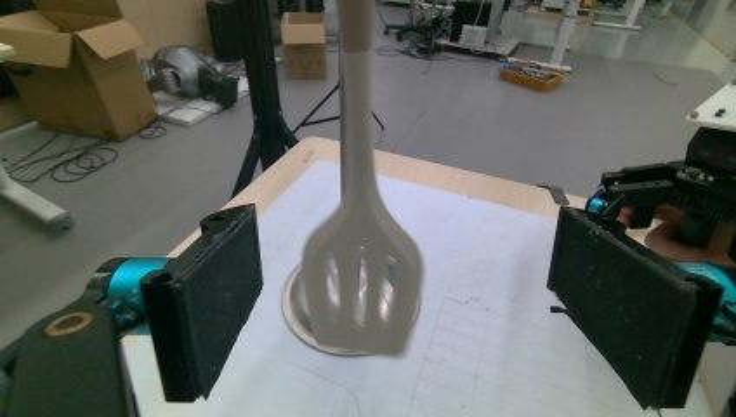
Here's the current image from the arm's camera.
In camera coordinates, the spot at pixel 637,42 has a depth of 3.7 m.
The spot at pixel 330,178 appears at a camera distance of 0.6 m.
Measured from the camera, the spot at pixel 59,188 is 1.6 m away.
The front-to-back separation from the spot at pixel 592,306 back to the spot at pixel 70,188 is 1.5 m.
